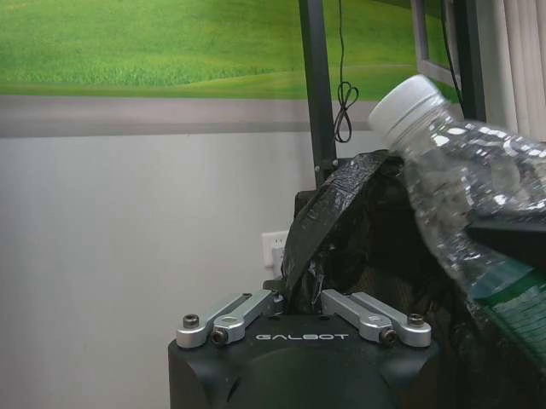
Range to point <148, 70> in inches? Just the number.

30

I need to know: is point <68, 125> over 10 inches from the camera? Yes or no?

Yes

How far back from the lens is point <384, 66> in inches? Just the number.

39

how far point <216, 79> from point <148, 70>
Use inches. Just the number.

6

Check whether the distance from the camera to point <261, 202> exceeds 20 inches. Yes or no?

Yes

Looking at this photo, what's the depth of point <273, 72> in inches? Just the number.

34

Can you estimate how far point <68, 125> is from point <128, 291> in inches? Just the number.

15

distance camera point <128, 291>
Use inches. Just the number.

29

